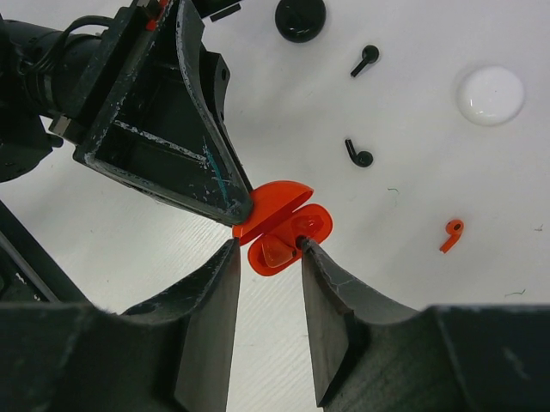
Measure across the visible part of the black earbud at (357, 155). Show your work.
Physical size ≈ 2.7 cm
Edge pixels: (346, 147), (370, 164)
Size in pixels = √((370 − 346)² + (164 − 147)²) = 29 px
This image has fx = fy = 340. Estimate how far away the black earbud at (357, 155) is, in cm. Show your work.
Depth = focal length × physical size ÷ size in pixels = 340 × 2.7 ÷ 29 = 31.7 cm
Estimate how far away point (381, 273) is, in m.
0.309
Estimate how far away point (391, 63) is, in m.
0.313
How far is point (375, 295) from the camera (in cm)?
8.5
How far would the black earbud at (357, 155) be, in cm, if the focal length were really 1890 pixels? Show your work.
Depth = focal length × physical size ÷ size in pixels = 1890 × 2.7 ÷ 29 = 176.0 cm
